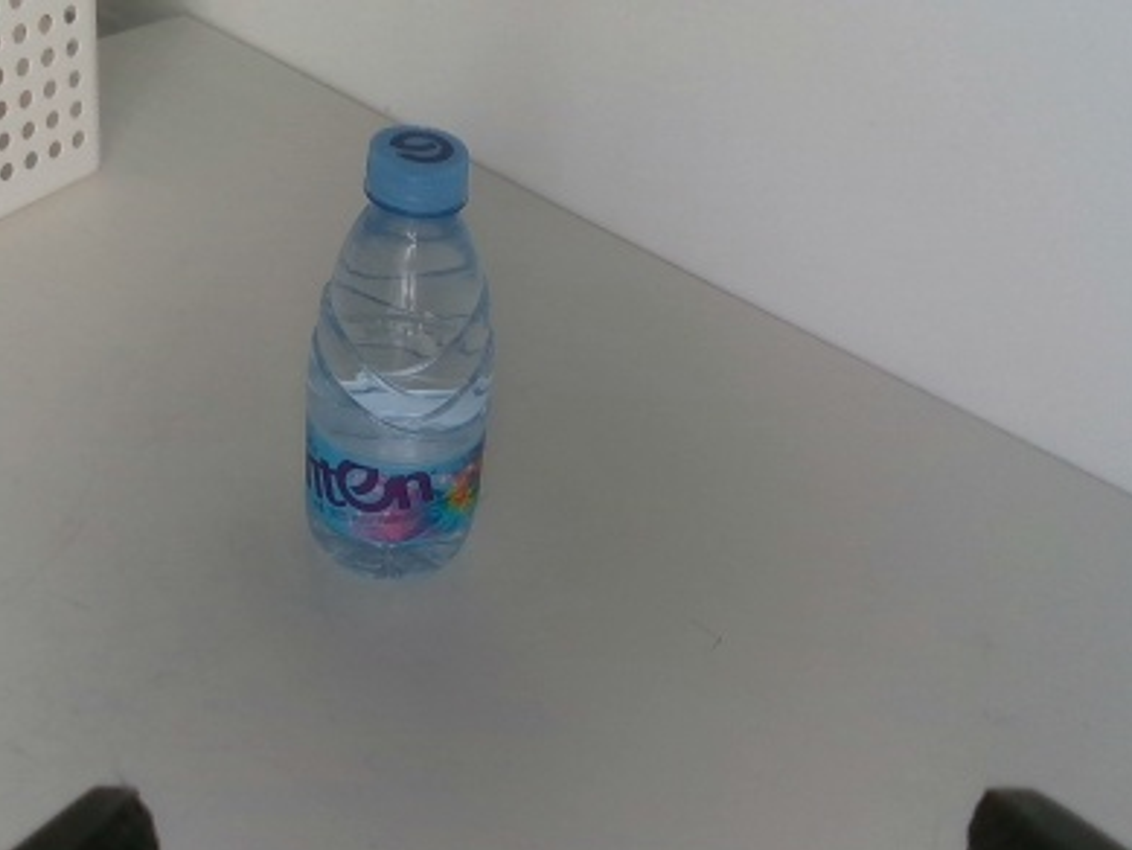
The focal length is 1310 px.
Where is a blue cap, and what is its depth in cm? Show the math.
Position in the image: (417, 155)
Edge pixels: (368, 170), (467, 170)
Span in pixels = 467 - 368 = 99 px
True span: about 3.1 cm
Distance = focal length * true span / span in pixels = 1310 * 3.1 / 99 = 41.0 cm
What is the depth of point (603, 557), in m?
0.526
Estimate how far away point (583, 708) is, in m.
0.466
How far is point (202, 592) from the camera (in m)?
0.487
